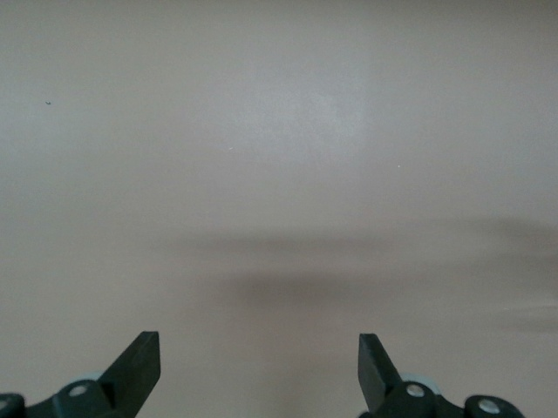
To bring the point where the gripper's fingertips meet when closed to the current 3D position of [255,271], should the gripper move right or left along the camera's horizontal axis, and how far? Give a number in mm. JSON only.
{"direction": "left", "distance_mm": 35}

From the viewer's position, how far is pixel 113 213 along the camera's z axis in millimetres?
575

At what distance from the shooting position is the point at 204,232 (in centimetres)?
57.3

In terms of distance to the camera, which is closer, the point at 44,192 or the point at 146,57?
the point at 146,57

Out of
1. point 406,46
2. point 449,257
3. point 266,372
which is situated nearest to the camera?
point 406,46

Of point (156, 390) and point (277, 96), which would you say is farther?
point (156, 390)

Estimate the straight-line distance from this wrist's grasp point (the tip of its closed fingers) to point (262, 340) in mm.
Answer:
458

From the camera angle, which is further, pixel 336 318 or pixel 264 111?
pixel 336 318

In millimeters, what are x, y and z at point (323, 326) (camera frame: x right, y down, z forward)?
(73, 197, 584)

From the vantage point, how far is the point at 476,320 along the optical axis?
1.877 ft

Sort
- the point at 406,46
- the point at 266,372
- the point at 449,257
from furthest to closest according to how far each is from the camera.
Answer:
the point at 266,372, the point at 449,257, the point at 406,46

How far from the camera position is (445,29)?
516mm

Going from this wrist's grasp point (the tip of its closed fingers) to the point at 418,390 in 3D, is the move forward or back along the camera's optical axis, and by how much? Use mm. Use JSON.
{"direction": "back", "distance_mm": 61}

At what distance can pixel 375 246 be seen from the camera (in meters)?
0.564

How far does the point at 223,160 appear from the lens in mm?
556

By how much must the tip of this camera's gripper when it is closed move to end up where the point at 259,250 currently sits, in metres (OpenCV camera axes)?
(-0.027, 0.001, 0.408)

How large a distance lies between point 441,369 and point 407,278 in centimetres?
17.8

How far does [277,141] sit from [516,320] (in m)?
0.505

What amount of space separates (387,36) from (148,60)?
0.381m

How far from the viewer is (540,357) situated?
1.888 feet

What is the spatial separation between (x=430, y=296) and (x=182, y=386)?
467mm

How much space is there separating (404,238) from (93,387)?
0.526 m

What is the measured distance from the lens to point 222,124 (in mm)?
549

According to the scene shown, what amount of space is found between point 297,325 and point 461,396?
317 millimetres

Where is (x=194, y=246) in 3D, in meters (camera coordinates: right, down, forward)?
(-0.148, 0.058, 0.576)

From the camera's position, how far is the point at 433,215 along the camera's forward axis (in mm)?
553

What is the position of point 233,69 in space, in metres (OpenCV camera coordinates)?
(-0.077, -0.229, 0.537)
